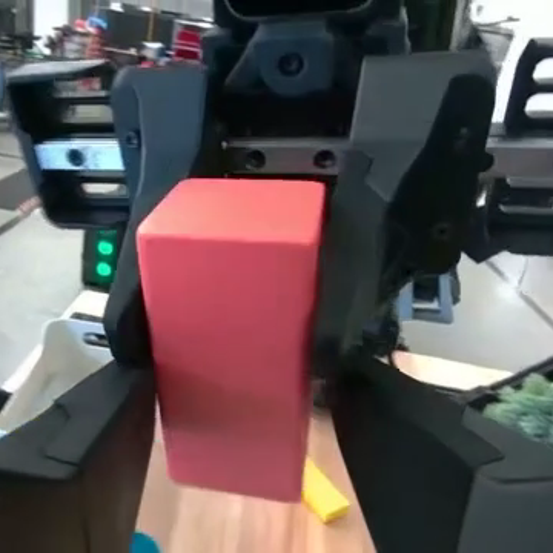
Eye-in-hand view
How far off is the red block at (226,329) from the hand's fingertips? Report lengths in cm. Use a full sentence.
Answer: The distance separating the red block at (226,329) from the fingertips is 2.3 centimeters.
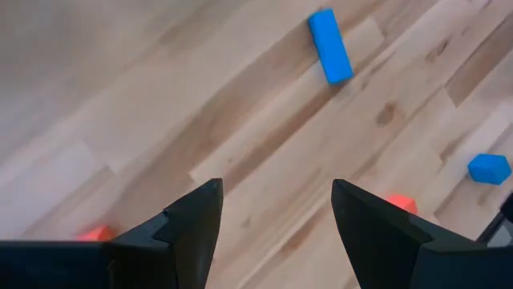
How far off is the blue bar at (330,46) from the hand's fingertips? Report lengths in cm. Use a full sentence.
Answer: The distance separating the blue bar at (330,46) from the fingertips is 22.1 centimeters.
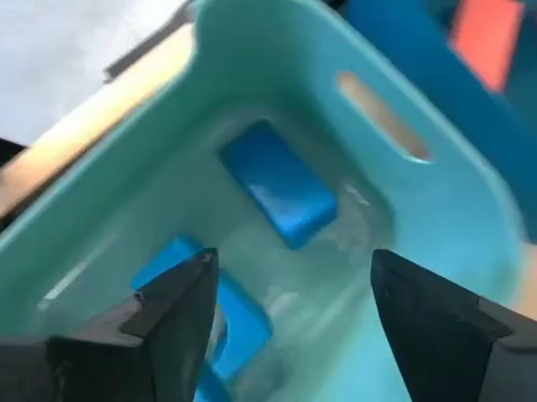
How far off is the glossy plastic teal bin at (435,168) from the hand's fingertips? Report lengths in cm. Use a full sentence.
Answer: The distance separating the glossy plastic teal bin at (435,168) from the fingertips is 6.8 centimeters.
